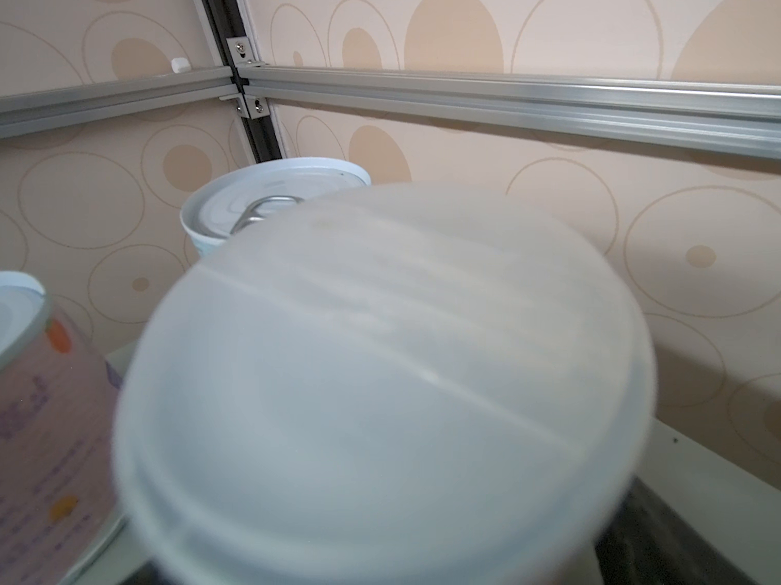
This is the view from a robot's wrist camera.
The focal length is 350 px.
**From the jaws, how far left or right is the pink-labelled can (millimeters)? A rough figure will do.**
left by 99

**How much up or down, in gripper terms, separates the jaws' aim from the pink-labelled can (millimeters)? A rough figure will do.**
up by 26

